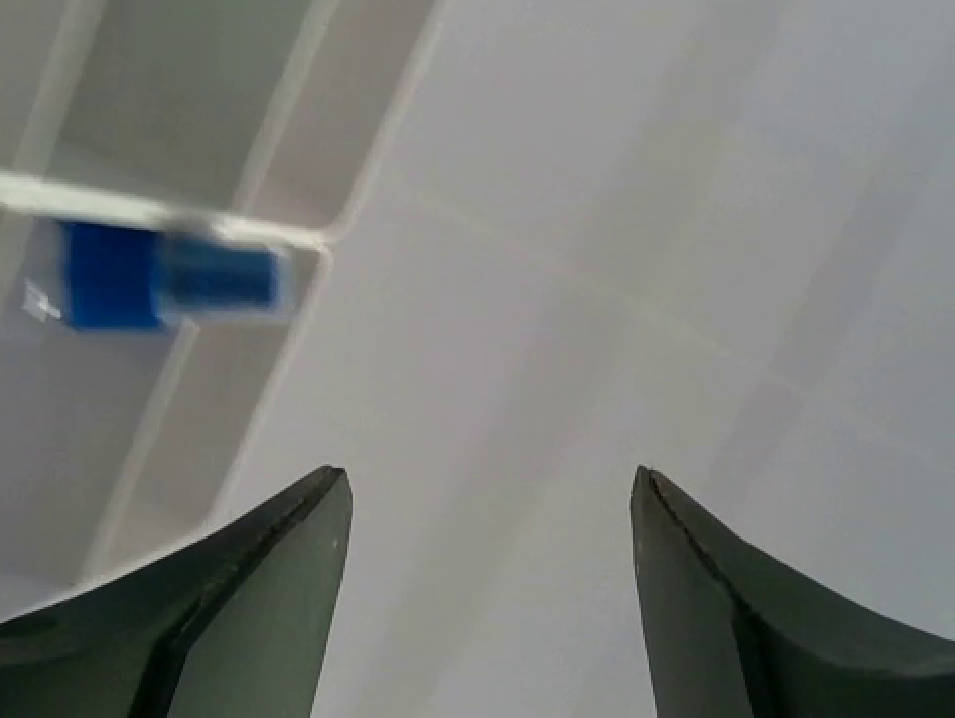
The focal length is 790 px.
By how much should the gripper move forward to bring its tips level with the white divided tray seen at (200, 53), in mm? 69 millimeters.
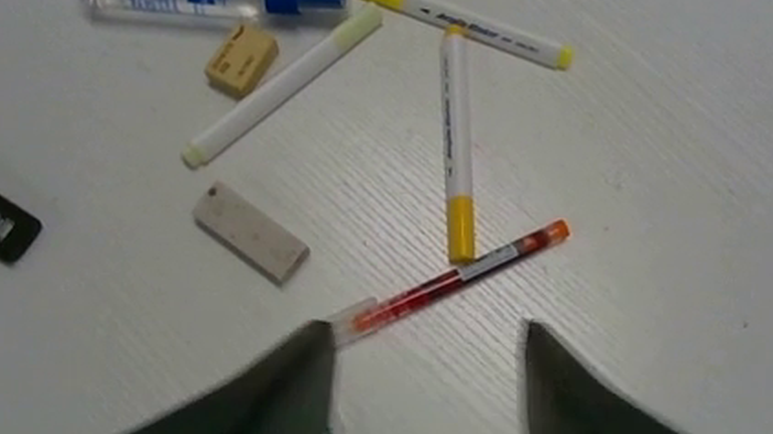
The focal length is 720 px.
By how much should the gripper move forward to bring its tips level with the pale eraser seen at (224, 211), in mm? 145 millimeters.
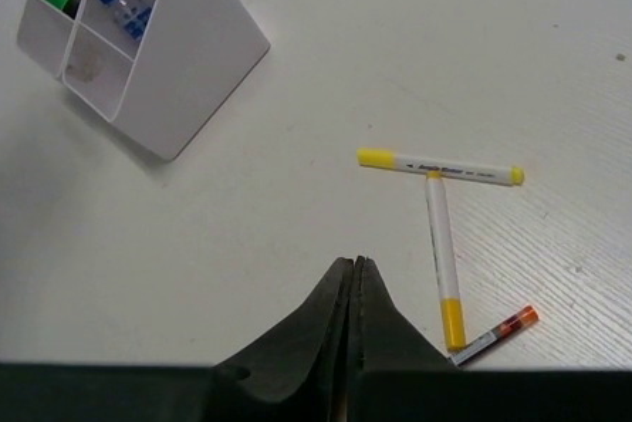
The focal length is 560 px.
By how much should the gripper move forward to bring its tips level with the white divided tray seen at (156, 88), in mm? 267 millimeters.
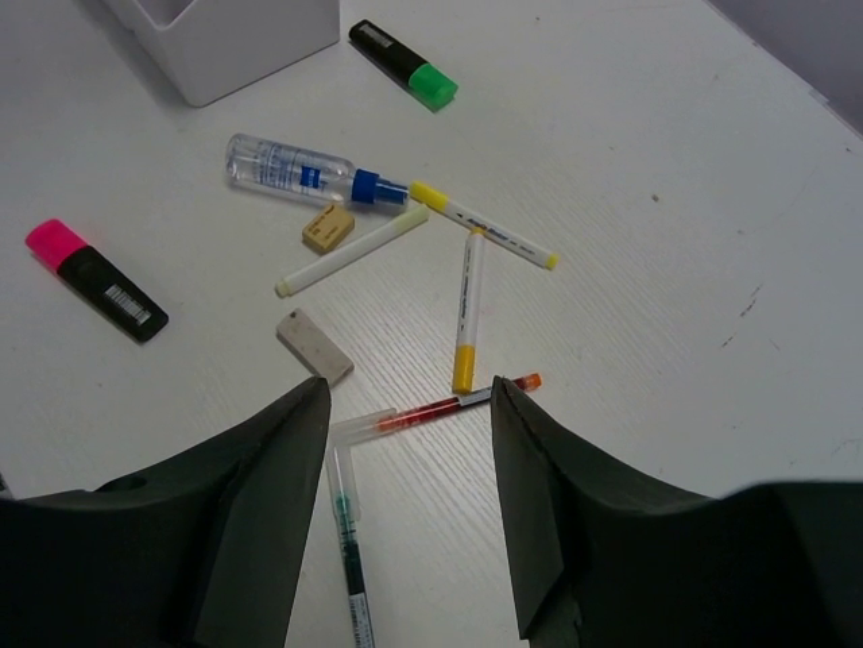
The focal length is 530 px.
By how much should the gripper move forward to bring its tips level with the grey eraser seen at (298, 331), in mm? 135 millimeters.
